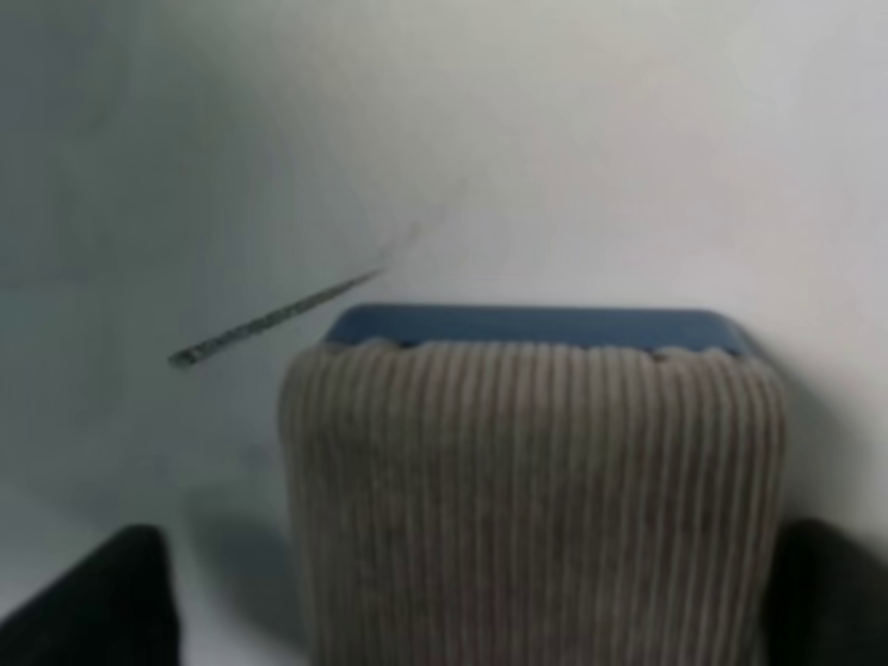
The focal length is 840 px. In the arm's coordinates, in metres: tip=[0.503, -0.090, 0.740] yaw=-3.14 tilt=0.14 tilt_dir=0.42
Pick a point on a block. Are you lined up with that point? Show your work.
Block: at (534, 500)
Where the gripper would land: (464, 544)
Offset right in the image ≈ 0.008 m
Offset up in the image ≈ 0.021 m
Image right, in the arm's axes = (cos(yaw), sin(yaw)) = (cos(-3.14), sin(-3.14)) = (-1.000, -0.002)
Image up, in the arm's axes = (-sin(yaw), cos(yaw)) = (0.002, -1.000)
Move = offset right × image right + offset up × image up = 0.008 × (-1.000, -0.002) + 0.021 × (0.002, -1.000) = (-0.008, -0.021) m
Target = tip + move = (0.503, -0.090) + (-0.008, -0.021) = (0.495, -0.111) m
Length of the move = √((-0.008)² + (-0.021)²) = 0.022 m
Lined up (within 0.02 m)? 0.022 ≥ 0.02, so no
